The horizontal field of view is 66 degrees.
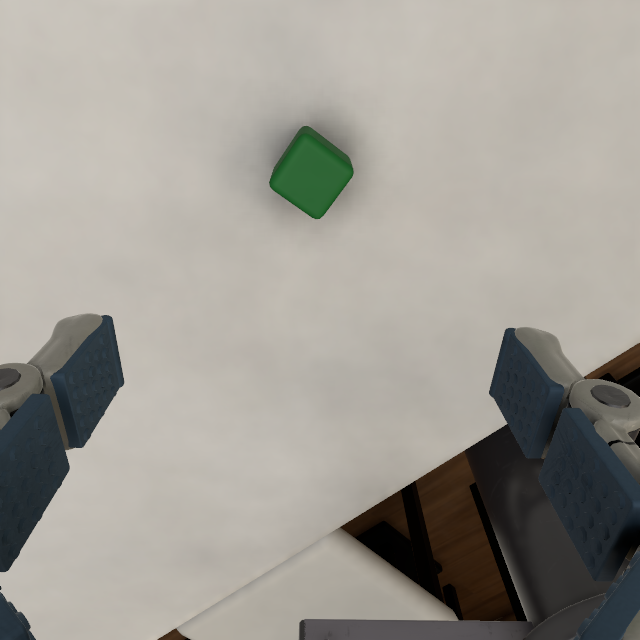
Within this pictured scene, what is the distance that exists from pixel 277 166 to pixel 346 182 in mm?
41

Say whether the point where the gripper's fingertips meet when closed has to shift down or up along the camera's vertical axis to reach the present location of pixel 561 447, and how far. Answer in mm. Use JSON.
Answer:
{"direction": "down", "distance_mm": 18}

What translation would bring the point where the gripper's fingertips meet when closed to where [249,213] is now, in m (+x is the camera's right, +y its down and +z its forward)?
(-0.044, -0.080, 0.189)

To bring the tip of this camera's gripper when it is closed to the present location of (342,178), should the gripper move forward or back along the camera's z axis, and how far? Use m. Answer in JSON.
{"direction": "forward", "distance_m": 0.141}

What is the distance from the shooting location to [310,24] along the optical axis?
27.6 cm

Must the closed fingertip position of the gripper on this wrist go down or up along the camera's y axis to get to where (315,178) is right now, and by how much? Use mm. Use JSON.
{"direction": "up", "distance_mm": 90}

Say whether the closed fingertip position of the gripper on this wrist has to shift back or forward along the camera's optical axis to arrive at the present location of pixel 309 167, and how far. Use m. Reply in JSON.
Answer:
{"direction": "forward", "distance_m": 0.137}

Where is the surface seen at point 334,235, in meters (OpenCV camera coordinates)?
(0.010, -0.058, 0.336)

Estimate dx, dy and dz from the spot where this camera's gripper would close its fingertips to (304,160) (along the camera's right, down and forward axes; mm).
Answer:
(-6, -99, 136)

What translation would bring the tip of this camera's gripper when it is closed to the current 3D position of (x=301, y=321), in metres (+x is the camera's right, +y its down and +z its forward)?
(-0.011, -0.008, 0.229)

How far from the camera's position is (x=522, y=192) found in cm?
32.4

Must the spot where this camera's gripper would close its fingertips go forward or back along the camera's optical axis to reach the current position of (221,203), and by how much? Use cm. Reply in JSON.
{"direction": "forward", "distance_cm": 18.5}

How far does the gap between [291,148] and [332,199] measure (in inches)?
1.44

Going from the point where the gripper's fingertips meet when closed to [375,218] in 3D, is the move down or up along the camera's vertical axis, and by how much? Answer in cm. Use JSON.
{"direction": "up", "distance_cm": 7.8}

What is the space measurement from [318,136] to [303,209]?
1.70 inches

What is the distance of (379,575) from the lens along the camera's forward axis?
3.064 ft

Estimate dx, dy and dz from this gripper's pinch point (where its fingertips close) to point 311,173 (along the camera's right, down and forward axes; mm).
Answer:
(-2, -92, 139)

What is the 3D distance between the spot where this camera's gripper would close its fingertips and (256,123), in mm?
210

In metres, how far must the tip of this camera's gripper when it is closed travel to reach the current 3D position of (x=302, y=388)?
0.263

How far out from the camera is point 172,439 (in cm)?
42.3
